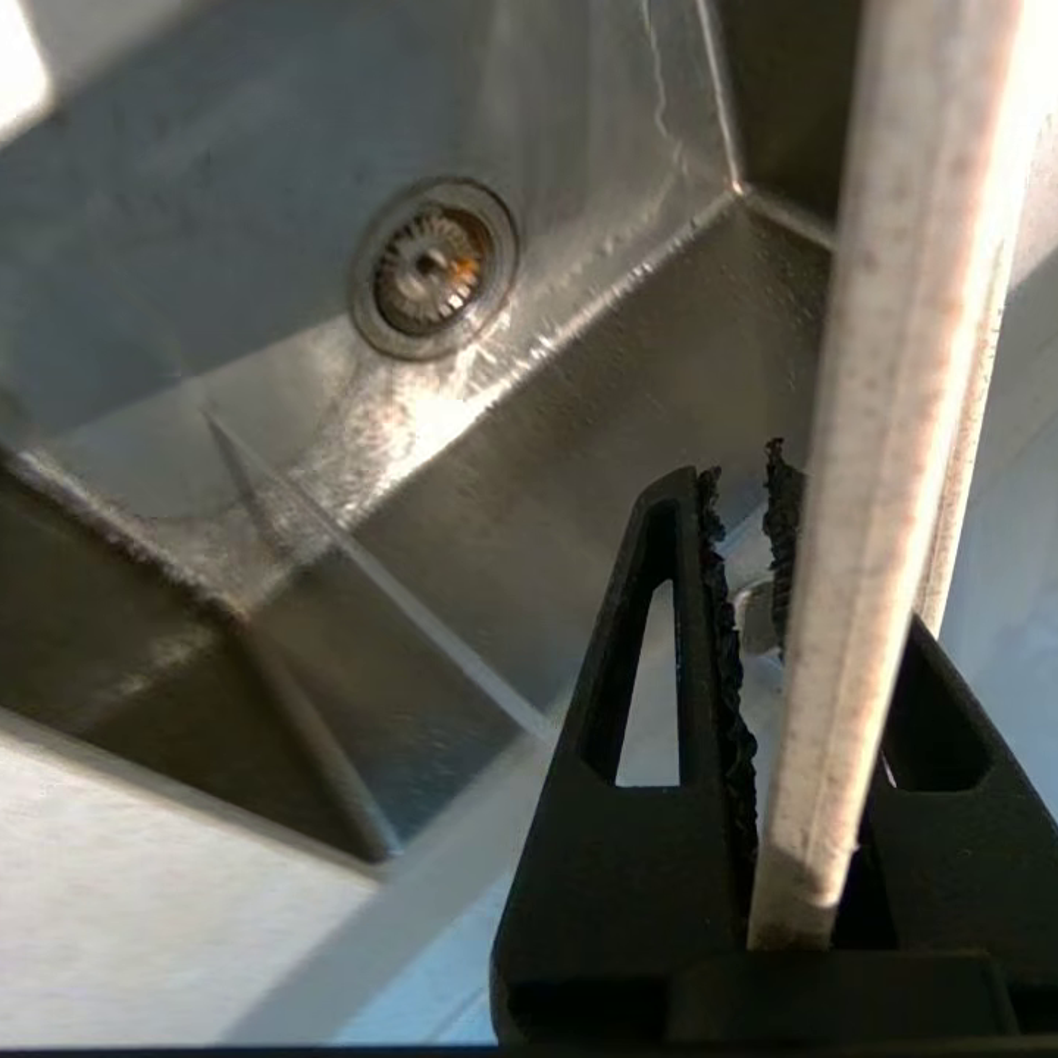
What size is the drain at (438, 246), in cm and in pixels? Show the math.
Actual size ~ 11.2 cm
Edges: (411, 358), (455, 181)
Size in pixels = sqrt((455 - 411)**2 + (358 - 181)**2) = 182 px
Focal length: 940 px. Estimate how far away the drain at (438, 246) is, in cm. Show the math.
Depth = focal length * actual size / size in pixels = 940 * 11.2 / 182 = 57.8 cm
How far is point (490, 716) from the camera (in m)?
0.562
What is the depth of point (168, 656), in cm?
47.9
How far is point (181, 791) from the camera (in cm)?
38.2
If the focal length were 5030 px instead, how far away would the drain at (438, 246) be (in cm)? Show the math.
Depth = focal length * actual size / size in pixels = 5030 * 11.2 / 182 = 309.5 cm
